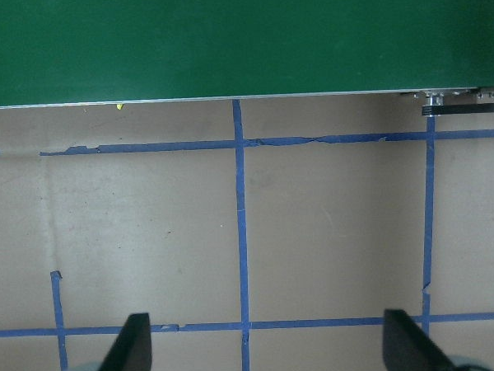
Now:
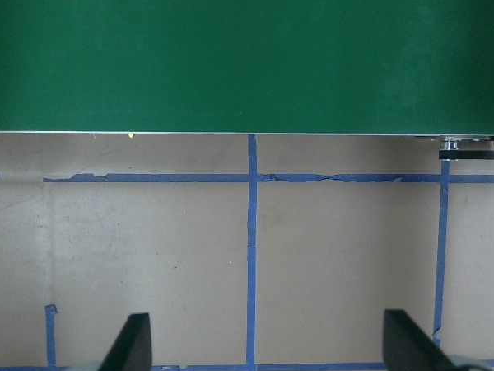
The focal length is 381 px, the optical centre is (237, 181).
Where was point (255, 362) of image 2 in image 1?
[250, 319]
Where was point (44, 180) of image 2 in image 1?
[40, 154]
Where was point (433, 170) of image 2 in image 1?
[419, 127]
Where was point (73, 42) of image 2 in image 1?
[54, 17]
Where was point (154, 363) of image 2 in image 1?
[154, 323]
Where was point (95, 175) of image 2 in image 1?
[88, 147]
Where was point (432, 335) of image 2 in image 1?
[422, 291]
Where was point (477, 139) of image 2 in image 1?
[457, 93]
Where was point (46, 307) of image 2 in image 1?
[51, 274]
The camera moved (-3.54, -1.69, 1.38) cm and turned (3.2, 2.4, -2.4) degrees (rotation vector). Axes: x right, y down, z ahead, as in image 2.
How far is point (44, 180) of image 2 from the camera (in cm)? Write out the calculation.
Same point in image 1: (40, 154)
Lens distortion: small
Corrected for the turn = (40, 154) rotated by (-3.2, -2.4, 2.4) degrees = (21, 166)
Shift in x = 21 - 44 = -23 px
Pixels from centre = 21 - 237 = -216 px
Depth = (focal length * move right - pixels from centre * move ahead) / shift = (381 * (-3.54) - (-216) * 1.38) / (-23) = (-1348.74 - (-298.08)) / (-23) = -1050.66 / (-23) = 45.7 cm
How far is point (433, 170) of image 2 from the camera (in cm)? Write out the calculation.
Same point in image 1: (419, 127)
Lens distortion: small
Corrected for the turn = (419, 127) rotated by (-3.2, -2.4, 2.4) degrees = (400, 156)
Shift in x = 400 - 433 = -33 px
Pixels from centre = 400 - 237 = 163 px
Depth = (focal length * move right - pixels from centre * move ahead) / shift = (381 * (-3.54) - 163 * 1.38) / (-33) = (-1348.74 - 224.94) / (-33) = -1573.68 / (-33) = 47.7 cm
